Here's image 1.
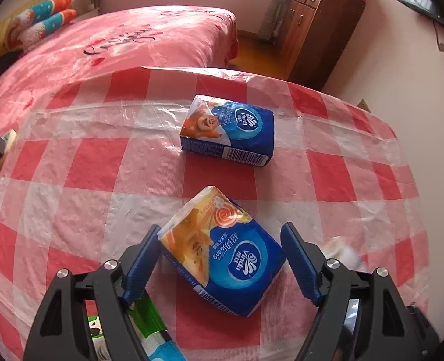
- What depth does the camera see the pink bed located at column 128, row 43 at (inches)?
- 17.3 inches
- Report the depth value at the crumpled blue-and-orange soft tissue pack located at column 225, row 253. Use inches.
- 3.8 inches
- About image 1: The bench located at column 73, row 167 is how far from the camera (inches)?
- 5.2 inches
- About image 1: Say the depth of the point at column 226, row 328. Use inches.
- 3.7 inches
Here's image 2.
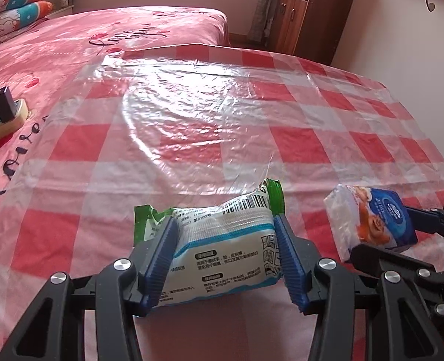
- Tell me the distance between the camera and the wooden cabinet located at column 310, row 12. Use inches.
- 43.0 inches
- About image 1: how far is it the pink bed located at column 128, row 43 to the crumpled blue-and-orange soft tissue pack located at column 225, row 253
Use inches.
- 26.9 inches
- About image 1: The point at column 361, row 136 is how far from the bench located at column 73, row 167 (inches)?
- 13.8 inches
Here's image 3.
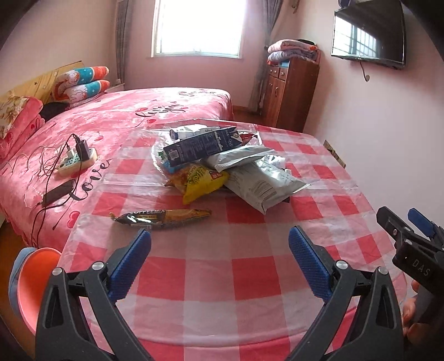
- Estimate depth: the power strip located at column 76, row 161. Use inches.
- 18.0 inches
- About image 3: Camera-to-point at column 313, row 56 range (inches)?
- 43.0 inches
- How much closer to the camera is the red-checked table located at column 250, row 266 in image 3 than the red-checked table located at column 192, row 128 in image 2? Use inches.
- 1.3 inches
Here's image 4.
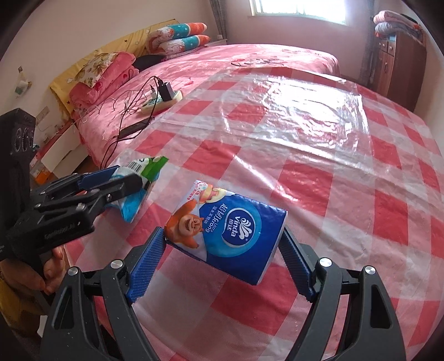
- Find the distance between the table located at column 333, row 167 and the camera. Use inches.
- 6.5 inches
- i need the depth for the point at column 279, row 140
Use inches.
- 8.0 inches
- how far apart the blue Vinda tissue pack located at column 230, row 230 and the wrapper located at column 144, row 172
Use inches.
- 4.0 inches
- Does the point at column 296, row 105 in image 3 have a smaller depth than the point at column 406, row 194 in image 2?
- nope
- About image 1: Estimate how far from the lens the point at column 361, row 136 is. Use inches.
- 8.1 inches
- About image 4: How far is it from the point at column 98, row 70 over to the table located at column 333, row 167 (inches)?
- 67.5 inches
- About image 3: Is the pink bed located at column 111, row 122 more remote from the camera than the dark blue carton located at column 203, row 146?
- yep
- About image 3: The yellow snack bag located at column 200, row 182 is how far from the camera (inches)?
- 9.8 inches
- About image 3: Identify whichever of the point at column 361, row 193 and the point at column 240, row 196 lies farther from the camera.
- the point at column 361, row 193
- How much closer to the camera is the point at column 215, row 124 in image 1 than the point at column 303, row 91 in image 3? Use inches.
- 45.7 inches
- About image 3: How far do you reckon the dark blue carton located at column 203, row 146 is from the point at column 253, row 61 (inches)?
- 99.7 inches
